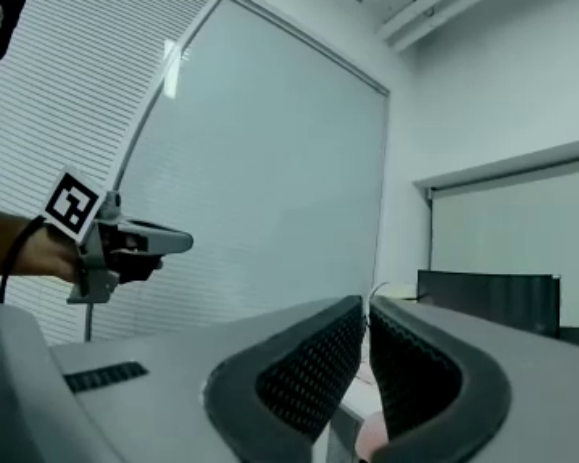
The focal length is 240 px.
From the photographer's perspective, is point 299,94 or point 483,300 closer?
point 483,300

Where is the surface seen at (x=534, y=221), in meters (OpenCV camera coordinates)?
(1.147, 0.019, 0.794)

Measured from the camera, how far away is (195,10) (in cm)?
86.0

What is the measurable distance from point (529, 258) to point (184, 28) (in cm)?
193.5

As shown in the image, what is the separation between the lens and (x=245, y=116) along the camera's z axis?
998 mm

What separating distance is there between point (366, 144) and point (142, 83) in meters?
1.133

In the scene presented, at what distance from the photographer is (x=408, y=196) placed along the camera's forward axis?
138.0cm

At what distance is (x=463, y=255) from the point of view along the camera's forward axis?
1.154 m

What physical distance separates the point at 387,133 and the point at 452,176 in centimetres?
48.7

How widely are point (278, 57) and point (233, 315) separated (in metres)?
1.190

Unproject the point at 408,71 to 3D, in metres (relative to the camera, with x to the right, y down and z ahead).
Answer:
(0.879, -1.233, 1.452)

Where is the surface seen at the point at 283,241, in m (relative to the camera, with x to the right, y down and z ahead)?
(-0.028, 0.041, 1.066)

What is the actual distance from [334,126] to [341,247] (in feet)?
2.071

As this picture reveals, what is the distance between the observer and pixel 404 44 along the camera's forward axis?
1.305 metres

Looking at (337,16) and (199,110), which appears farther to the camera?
(337,16)

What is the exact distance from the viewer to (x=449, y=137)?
1.165m

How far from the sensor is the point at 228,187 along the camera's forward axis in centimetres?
97.7

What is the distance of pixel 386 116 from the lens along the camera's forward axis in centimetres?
133.6

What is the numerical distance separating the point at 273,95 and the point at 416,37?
1.214 m

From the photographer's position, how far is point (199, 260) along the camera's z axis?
93.5 centimetres

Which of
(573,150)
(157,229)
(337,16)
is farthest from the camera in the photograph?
(337,16)

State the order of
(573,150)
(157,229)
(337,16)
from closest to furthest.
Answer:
(157,229) < (573,150) < (337,16)

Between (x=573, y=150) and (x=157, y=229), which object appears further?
(x=573, y=150)
